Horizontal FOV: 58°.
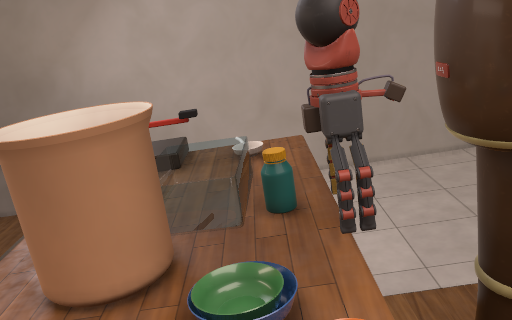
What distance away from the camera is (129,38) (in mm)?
3470

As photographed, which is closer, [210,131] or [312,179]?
[312,179]

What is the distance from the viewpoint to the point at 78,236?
0.69 m

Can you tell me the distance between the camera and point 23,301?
0.79 m

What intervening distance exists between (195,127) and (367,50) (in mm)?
1443

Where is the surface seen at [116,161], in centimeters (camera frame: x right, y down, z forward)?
(-20.7, 0.2, 69.2)

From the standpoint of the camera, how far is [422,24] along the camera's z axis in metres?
3.48

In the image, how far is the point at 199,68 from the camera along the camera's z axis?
353.9cm

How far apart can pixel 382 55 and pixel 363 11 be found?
0.36 meters

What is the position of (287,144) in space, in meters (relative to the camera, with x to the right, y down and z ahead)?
(0.102, -0.050, 1.513)

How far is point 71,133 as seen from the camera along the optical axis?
2.090 ft

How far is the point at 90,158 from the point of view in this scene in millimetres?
668

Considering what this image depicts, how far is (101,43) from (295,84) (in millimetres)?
1487

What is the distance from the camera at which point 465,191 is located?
2.95m

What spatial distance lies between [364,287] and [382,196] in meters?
2.48

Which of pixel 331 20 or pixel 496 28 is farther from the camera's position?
pixel 496 28

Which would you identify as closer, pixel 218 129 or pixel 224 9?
pixel 224 9

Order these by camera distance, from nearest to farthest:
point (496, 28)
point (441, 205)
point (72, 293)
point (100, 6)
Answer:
point (72, 293) → point (496, 28) → point (441, 205) → point (100, 6)

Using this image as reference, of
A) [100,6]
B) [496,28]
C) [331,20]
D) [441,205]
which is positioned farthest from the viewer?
[100,6]

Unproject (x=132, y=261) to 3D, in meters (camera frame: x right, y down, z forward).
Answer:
(-0.193, 0.159, 0.731)

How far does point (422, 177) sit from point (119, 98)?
232.2 cm

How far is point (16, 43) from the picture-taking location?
3466mm

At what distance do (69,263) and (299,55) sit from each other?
303.9cm
